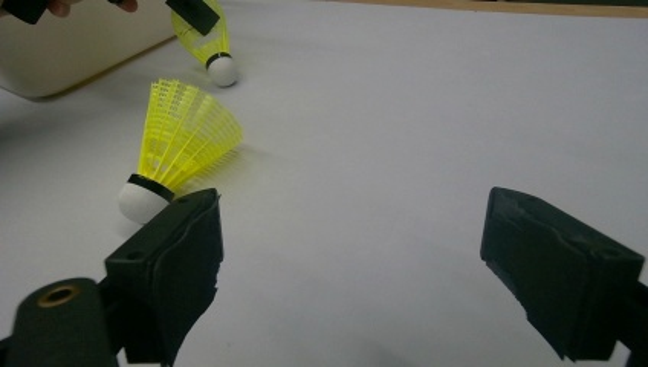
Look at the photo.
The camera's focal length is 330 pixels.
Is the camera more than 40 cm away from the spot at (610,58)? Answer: no
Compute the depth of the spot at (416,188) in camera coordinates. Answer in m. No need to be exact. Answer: That's 0.19 m.
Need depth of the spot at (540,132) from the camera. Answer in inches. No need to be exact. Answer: The camera is 9 in from the spot at (540,132).
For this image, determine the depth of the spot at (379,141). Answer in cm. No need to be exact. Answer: The depth is 23 cm.
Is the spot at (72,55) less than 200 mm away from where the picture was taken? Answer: no
